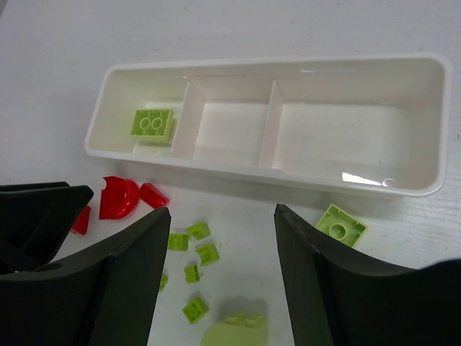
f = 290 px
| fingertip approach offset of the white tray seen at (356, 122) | 11.4 centimeters. |
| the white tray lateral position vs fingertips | Right: 11.5 centimeters. |
